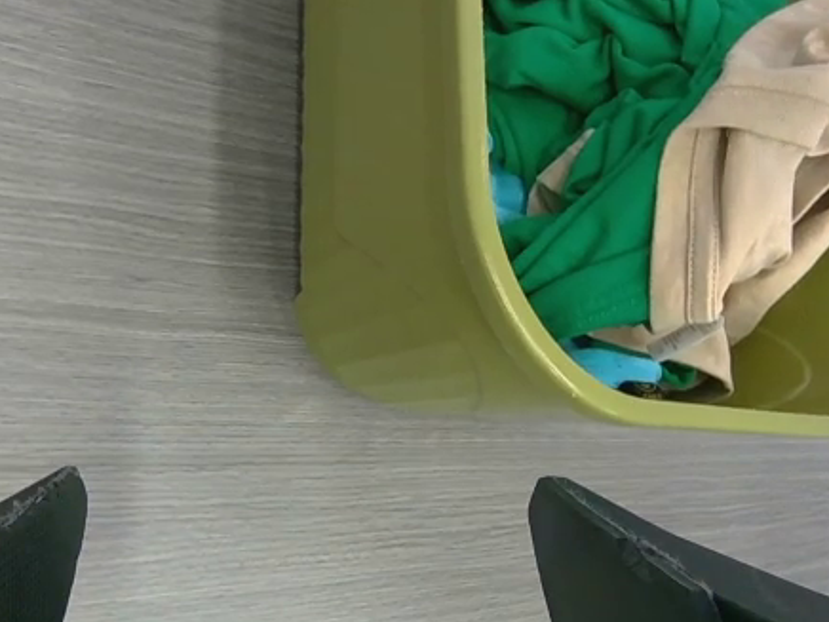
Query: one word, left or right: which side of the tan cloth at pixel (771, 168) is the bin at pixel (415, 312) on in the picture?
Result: Left.
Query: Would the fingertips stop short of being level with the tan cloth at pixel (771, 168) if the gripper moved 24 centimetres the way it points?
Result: No.
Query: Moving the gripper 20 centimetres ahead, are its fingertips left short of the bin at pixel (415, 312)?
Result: No.
